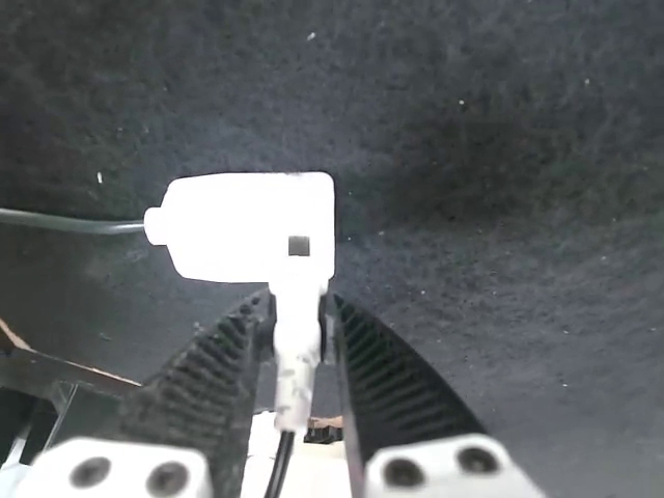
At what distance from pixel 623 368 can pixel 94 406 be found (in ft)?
0.801

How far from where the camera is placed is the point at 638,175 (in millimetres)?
125

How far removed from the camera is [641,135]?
11.7 cm

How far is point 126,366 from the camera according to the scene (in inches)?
8.81

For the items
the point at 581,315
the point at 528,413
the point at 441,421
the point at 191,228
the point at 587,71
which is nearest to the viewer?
the point at 441,421

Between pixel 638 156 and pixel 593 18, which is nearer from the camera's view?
pixel 593 18

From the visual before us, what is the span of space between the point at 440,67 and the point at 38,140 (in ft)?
0.360

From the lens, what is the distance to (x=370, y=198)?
5.45 inches

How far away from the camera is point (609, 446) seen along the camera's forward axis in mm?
250

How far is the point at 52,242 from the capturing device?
0.535 ft

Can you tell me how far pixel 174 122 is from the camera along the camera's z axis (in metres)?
0.125

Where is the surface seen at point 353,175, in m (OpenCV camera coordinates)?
(0.008, -0.019, 0.133)

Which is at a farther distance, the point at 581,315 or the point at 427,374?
the point at 581,315

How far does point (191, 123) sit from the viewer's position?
0.408ft

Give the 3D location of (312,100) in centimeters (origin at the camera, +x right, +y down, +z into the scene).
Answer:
(-0.3, -3.5, 11.7)

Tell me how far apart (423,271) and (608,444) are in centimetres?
17.5

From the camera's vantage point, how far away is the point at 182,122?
12.5 centimetres

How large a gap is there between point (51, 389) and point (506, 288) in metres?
0.223

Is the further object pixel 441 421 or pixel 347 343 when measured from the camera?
pixel 347 343

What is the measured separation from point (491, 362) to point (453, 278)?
0.193ft

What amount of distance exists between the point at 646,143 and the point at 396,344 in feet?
0.265

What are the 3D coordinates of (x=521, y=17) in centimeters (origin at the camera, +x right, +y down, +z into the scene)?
(4.1, -4.7, 9.9)

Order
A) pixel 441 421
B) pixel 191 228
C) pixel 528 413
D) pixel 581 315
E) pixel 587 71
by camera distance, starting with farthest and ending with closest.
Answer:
pixel 528 413, pixel 581 315, pixel 191 228, pixel 587 71, pixel 441 421
